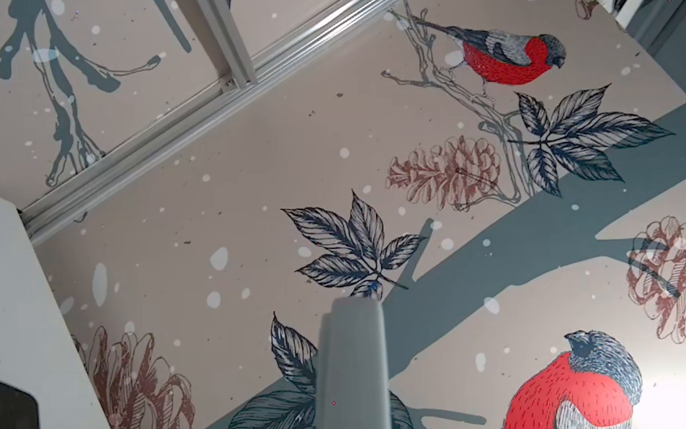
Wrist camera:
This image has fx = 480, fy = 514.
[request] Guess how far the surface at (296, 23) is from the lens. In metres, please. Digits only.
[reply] 0.840
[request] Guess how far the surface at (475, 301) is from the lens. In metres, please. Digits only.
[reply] 0.685
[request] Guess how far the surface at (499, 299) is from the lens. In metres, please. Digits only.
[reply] 0.682
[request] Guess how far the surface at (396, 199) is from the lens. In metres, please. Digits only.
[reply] 0.751
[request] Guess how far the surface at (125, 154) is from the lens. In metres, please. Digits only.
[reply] 0.820
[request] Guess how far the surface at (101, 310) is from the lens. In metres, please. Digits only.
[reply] 0.764
